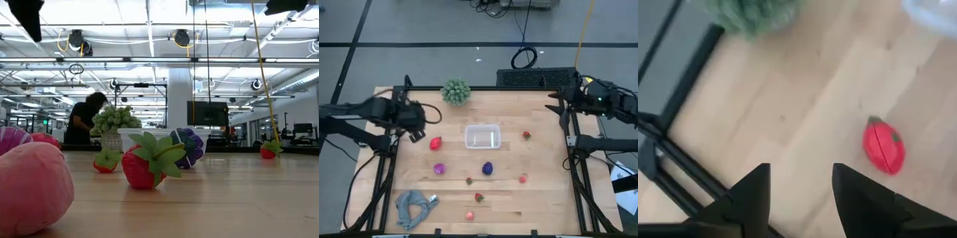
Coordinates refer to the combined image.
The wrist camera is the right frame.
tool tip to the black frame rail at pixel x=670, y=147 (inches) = 15
